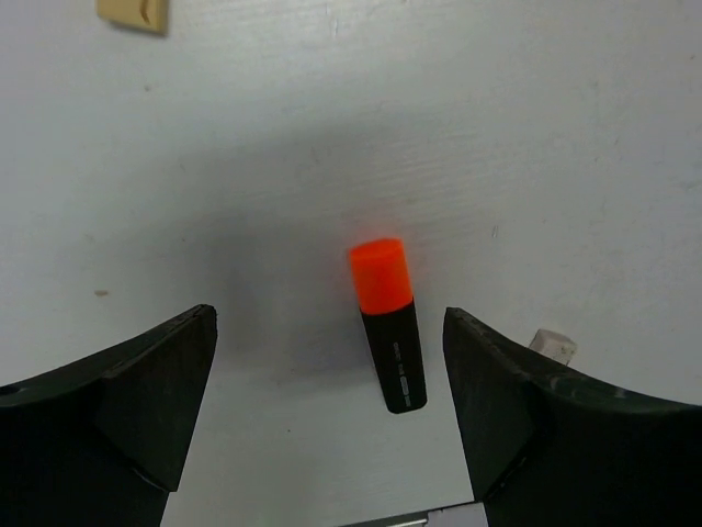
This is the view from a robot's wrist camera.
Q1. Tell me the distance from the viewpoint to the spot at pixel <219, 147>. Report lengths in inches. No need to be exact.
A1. 7 inches.

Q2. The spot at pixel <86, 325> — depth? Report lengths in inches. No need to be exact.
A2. 9 inches.

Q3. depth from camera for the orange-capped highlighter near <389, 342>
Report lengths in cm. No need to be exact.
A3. 22 centimeters.

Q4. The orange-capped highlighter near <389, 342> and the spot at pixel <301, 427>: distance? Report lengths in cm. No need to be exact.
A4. 9 centimeters.

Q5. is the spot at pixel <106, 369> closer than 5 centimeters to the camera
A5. No.

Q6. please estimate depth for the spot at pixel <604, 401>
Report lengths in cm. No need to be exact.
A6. 7 centimeters.

